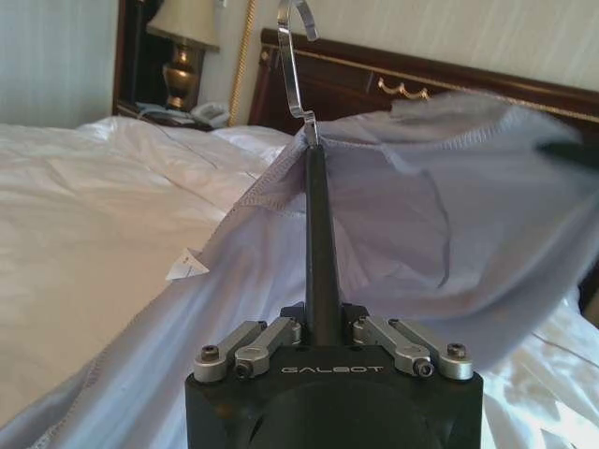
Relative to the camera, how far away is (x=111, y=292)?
0.58m

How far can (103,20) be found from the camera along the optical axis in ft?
9.94

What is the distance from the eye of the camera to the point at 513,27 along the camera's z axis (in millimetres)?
1445

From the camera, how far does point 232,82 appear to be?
7.871 ft

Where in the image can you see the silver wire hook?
(291, 66)

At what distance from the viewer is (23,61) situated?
275.2 cm

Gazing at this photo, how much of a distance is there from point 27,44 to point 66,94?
0.42 metres

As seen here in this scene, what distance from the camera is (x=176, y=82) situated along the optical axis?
2316mm

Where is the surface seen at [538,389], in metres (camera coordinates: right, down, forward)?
(0.366, 0.248, 0.565)

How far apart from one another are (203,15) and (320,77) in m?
0.84

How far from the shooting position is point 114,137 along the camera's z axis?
1.43 m

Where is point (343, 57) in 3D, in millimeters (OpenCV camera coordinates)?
(207, -858, 1836)

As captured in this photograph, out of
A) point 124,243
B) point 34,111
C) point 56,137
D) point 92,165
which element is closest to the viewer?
point 124,243

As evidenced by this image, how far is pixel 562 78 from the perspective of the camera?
1376 mm

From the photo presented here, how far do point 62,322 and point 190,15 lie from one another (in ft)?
7.01

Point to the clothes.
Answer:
[393, 225]

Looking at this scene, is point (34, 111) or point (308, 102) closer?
point (308, 102)

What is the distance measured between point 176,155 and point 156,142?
141mm

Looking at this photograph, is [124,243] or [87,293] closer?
[87,293]
